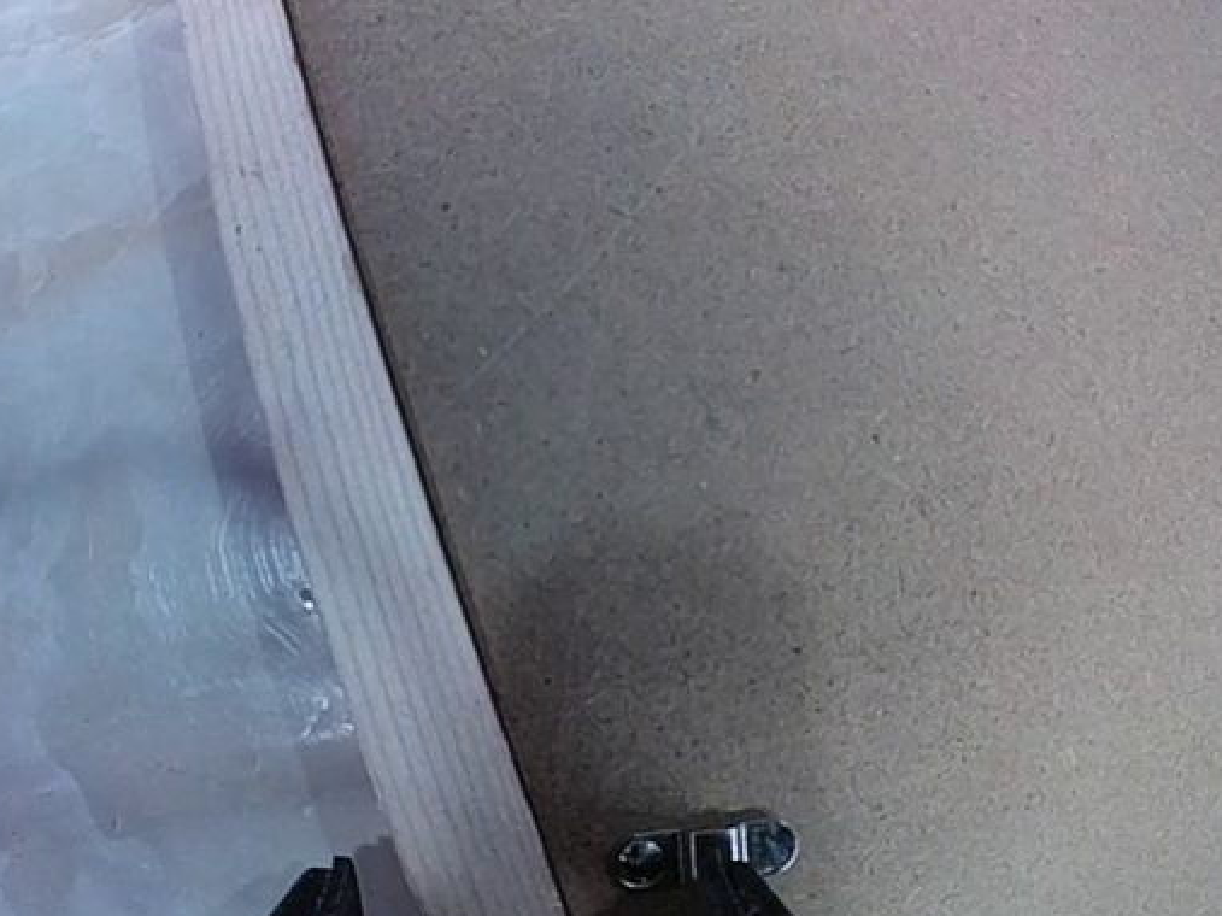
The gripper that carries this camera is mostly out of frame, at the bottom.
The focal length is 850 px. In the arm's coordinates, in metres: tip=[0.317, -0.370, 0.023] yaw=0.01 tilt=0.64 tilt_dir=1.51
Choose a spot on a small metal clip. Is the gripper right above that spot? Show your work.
Small metal clip: at (654, 861)
Going straight down, the gripper lands at: (525, 905)
Error right in the picture ≈ 0.017 m
Error up in the picture ≈ 0.003 m
Picture right, in the arm's axes = (cos(yaw), sin(yaw)) = (cos(0.01), sin(0.01)) = (1.000, 0.010)
Picture up, in the arm's axes = (-sin(yaw), cos(yaw)) = (-0.010, 1.000)
Move = error right × picture right + error up × picture up = 0.017 × (1.000, 0.010) + 0.003 × (-0.010, 1.000) = (0.017, 0.003) m
Target = tip + move = (0.317, -0.370) + (0.017, 0.003) = (0.334, -0.367) m
Length of the move = √(0.017² + 0.003²) = 0.017 m
Lined up (within 0.02 m)? 0.017 < 0.02, so yes
